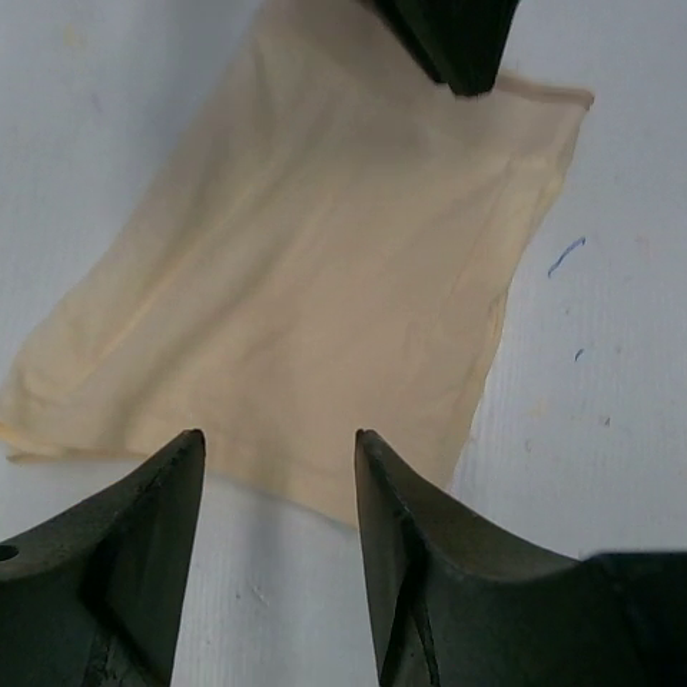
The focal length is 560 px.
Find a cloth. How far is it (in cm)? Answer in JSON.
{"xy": [298, 292], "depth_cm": 25.1}
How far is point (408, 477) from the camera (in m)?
0.109
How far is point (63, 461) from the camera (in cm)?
24.1
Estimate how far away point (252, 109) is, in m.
0.263
